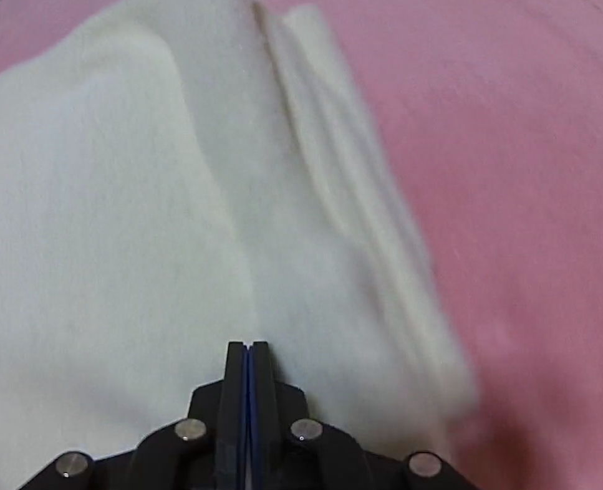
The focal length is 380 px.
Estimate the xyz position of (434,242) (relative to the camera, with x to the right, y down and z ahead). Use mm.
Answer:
(50, -1, 135)

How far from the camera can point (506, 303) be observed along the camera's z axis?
0.12m

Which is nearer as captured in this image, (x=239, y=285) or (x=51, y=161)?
(x=239, y=285)

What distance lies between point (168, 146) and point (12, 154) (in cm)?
12.2

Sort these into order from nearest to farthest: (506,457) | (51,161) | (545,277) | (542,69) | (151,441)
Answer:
(151,441) → (506,457) → (545,277) → (542,69) → (51,161)

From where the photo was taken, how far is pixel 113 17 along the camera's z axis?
196 millimetres

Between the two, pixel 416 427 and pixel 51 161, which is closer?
pixel 416 427

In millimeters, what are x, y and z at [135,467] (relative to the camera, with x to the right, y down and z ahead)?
(-32, 45, 61)

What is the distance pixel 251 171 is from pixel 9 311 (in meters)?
0.14

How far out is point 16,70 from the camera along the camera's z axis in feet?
0.71

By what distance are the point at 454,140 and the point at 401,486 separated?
0.13m

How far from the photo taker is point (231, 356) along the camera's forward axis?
4.35 inches

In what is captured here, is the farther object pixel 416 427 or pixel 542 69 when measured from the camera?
pixel 542 69

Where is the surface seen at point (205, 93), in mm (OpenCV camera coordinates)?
(-42, -70, 161)

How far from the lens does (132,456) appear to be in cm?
6.5

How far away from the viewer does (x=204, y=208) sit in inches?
5.84

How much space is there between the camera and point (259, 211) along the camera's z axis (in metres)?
0.14

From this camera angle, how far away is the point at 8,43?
1.403 feet

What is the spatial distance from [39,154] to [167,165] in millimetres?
95

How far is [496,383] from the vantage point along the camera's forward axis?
11.4 centimetres

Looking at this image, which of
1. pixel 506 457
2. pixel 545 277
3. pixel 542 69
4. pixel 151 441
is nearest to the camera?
pixel 151 441

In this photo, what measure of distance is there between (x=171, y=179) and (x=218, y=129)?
0.096ft
